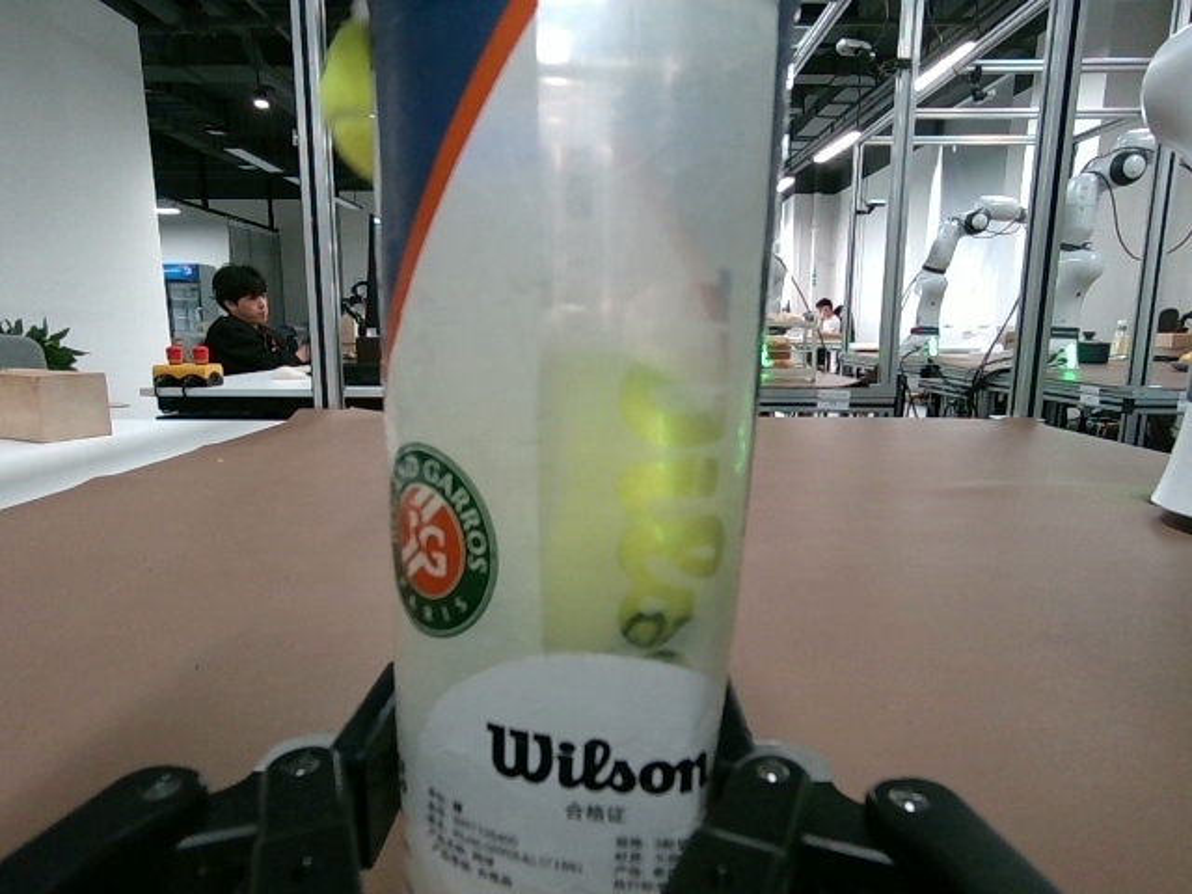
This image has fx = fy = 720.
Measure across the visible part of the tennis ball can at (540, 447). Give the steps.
Real size ≈ 5.3 cm
Edges: (390, 447), (749, 447)
Size in the image = 749 - 390 = 359 px
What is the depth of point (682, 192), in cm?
9.1
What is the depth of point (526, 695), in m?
0.103
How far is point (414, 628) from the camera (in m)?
0.113
